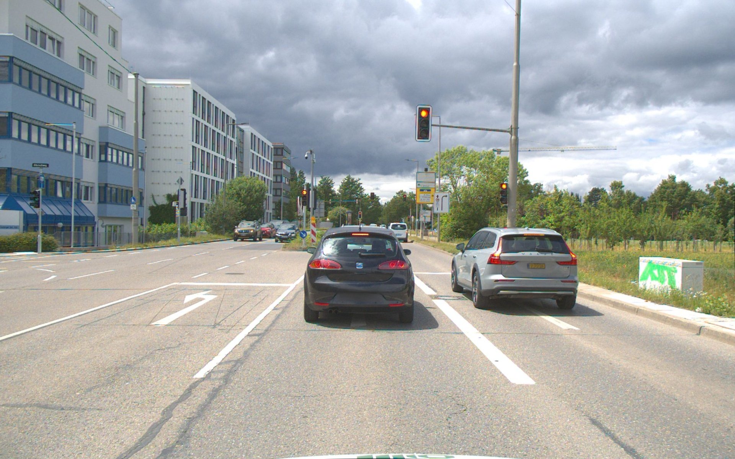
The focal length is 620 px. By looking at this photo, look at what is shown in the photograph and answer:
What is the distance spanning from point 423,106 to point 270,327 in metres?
17.3

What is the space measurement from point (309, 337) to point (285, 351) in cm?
95

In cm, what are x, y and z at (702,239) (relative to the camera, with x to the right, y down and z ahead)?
(4090, 165, 7692)

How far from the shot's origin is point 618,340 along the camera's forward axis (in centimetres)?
838

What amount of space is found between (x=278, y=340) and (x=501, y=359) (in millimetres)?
2878

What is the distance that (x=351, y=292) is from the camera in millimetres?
9138

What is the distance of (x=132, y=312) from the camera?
1046 cm

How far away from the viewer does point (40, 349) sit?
7.38m

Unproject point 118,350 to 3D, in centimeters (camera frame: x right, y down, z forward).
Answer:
(-304, 142, 735)

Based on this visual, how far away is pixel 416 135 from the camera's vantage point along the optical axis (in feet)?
82.3

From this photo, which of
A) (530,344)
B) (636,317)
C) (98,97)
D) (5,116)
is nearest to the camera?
(530,344)

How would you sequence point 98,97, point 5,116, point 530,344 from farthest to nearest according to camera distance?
point 98,97 → point 5,116 → point 530,344

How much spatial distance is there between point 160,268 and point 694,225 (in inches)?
2326

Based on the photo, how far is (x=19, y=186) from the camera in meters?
43.8

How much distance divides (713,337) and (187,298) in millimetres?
9227

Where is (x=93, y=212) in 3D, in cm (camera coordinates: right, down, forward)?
(-2560, -116, 5659)

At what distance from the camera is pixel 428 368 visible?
22.1 feet

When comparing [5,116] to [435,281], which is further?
[5,116]

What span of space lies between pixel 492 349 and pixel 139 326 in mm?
5105

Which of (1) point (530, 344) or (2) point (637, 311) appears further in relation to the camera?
(2) point (637, 311)

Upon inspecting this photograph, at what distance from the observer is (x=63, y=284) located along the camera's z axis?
50.7 ft

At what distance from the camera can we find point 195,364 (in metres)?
6.76

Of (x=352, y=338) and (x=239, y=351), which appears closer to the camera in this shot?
(x=239, y=351)
